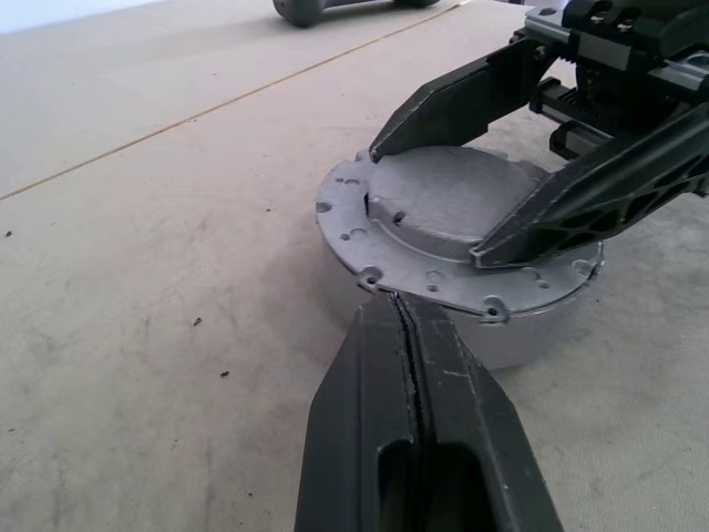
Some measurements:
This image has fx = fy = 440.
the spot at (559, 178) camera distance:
0.12 m.
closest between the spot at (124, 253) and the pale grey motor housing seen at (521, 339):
The pale grey motor housing seen at (521, 339).
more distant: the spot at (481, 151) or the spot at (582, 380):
The spot at (481, 151).
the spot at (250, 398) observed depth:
0.14 m.
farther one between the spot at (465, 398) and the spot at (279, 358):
The spot at (279, 358).
